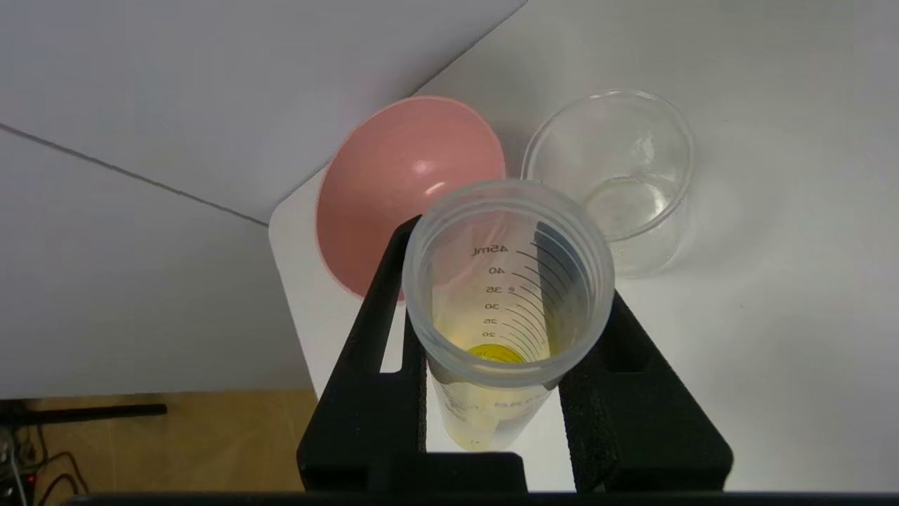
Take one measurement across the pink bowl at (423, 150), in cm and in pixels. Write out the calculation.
Actual span ≈ 14.6 cm
Opposite edges: (319, 246), (476, 113)
Span in pixels = √((476 − 319)² + (246 − 113)²) = 206 px
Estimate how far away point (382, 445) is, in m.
0.067
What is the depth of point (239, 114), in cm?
36.2
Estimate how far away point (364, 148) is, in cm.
35.0
